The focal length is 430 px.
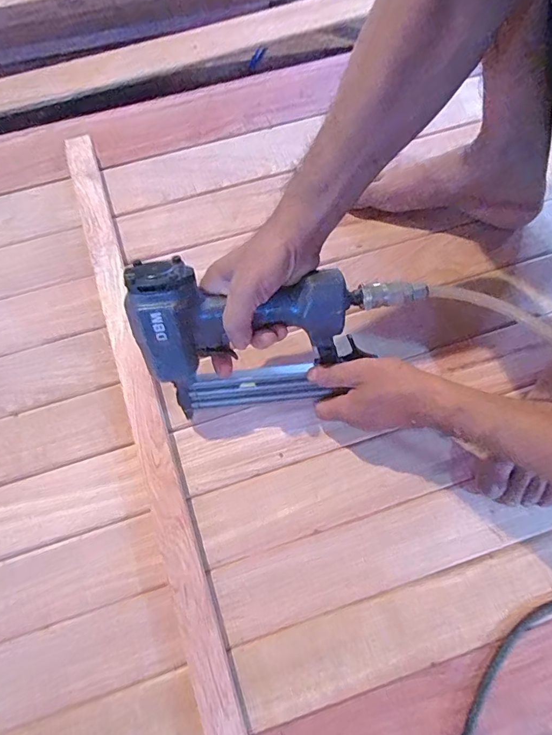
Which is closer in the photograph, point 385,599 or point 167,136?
point 385,599

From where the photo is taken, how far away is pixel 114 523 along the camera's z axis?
1.473 ft

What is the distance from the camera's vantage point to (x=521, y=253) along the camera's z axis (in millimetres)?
587

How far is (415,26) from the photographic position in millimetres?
308

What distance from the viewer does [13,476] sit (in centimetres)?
45.9

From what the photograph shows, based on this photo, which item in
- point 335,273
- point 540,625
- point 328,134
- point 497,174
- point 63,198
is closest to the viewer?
point 328,134

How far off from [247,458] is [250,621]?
0.167 metres

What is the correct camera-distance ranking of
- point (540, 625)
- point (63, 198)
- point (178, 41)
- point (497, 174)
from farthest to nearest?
1. point (178, 41)
2. point (63, 198)
3. point (497, 174)
4. point (540, 625)

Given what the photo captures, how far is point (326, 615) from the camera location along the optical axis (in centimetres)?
43.1

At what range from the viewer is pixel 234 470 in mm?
476

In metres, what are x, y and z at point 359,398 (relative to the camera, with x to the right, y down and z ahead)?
(0.081, 0.031, 0.418)

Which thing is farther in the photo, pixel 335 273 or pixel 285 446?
pixel 285 446

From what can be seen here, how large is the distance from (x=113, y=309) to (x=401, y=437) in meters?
0.370

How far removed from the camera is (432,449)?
19.37 inches

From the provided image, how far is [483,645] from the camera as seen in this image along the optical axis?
42.6cm

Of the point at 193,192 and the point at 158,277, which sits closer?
the point at 158,277

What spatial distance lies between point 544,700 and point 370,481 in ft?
0.849

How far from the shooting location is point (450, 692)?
1.342 feet

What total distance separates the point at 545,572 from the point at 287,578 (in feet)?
0.887

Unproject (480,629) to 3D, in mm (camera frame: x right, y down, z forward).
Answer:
(207, 268, 432)

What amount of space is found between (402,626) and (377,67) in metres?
0.499

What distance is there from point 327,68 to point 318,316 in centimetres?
49.0

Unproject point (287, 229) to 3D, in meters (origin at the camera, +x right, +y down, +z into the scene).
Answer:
(0.009, -0.115, 0.364)
